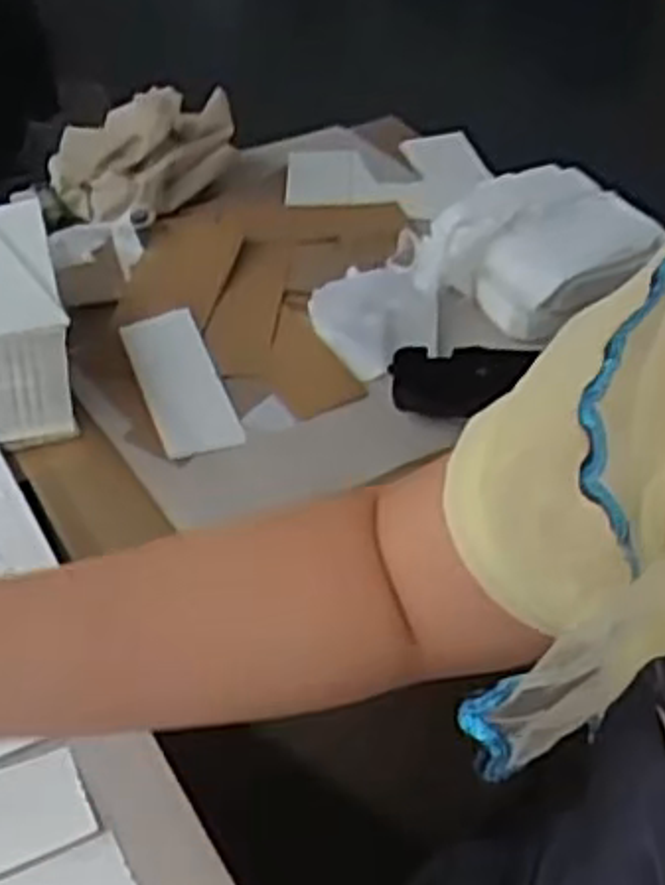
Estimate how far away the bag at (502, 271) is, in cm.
78.4
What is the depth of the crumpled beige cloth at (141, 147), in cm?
91.4
